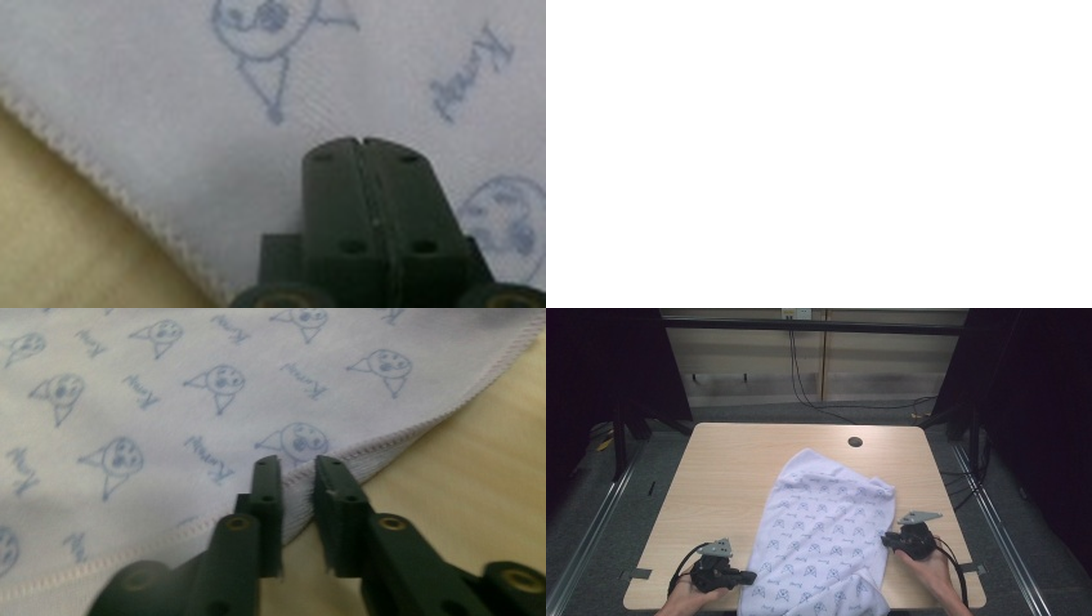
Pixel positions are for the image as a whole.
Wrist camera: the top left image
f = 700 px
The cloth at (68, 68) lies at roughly 11.4 centimeters from the camera.
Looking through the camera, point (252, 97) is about 12.1 centimeters away.
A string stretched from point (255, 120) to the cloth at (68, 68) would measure 3.2 centimeters.
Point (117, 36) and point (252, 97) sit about 2.5 centimeters from each other.
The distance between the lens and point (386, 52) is 14.4 centimeters.
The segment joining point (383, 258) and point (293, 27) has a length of 6.3 centimeters.
